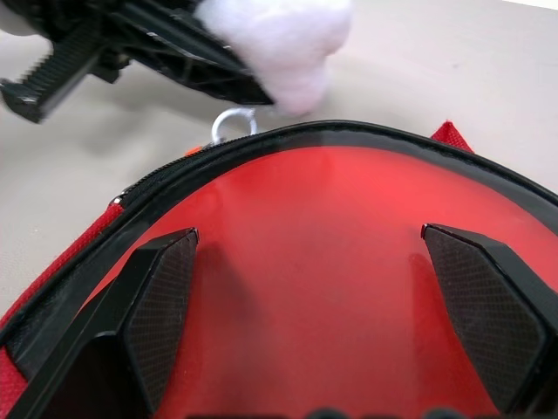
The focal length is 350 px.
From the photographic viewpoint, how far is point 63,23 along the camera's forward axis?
13.0 centimetres

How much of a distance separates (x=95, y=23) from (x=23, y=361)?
0.380ft

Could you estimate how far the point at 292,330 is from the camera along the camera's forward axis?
0.093m

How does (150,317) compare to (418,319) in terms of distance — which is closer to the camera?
(150,317)

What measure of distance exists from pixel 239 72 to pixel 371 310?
0.316ft

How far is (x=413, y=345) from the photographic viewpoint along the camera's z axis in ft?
0.293

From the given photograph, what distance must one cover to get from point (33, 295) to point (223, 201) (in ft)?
0.200

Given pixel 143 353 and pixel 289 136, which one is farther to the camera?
pixel 289 136

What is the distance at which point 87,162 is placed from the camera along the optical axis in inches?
7.03

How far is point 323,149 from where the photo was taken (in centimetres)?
13.6

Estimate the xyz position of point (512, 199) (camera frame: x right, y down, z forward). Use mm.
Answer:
(91, -4, 130)

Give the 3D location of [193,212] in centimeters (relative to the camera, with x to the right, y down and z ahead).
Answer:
(-2.7, 0.1, 11.6)

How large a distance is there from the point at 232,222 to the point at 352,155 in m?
0.056

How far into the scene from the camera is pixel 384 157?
0.137 meters

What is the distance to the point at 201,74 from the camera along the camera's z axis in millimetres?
132

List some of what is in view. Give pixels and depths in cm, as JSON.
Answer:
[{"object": "table tennis paddle", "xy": [314, 262], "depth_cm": 10.7}]

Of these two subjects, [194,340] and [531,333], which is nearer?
[531,333]

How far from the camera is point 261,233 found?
0.114m
